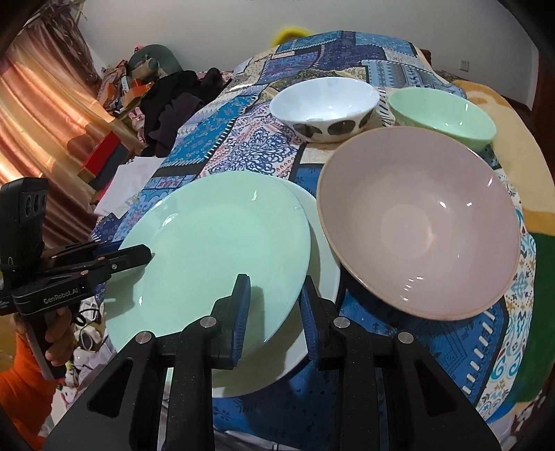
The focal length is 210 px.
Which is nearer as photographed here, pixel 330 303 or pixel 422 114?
pixel 330 303

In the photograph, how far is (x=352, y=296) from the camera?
0.13 metres

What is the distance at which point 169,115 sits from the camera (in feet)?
2.01

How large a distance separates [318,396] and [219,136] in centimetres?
41.1

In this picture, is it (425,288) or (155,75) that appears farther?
(155,75)

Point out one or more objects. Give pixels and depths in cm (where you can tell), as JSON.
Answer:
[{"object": "large pink bowl", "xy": [417, 222], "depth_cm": 14.5}, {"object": "curtain", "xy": [52, 115]}, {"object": "green bowl", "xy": [441, 111]}, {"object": "white dotted bowl", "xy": [323, 101], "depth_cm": 27.4}, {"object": "green plate", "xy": [215, 250], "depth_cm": 15.8}, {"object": "white plate", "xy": [323, 250], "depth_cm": 14.1}]

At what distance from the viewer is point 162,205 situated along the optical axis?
0.645 feet

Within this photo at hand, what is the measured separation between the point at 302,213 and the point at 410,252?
0.292ft

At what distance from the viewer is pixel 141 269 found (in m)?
0.17

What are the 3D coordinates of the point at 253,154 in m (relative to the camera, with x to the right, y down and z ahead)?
(-0.022, -0.095, 0.257)

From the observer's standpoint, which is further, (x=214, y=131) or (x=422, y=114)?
(x=214, y=131)

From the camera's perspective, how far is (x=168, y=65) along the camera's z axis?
1132 millimetres

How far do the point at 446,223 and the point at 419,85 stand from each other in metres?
0.37

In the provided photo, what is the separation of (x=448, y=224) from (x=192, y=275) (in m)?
0.21

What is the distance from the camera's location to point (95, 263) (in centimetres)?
12.9

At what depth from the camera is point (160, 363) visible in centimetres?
6.1

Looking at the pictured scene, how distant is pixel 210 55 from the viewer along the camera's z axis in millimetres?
1184

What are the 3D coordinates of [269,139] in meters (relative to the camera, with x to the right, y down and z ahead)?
(-0.002, -0.124, 0.276)
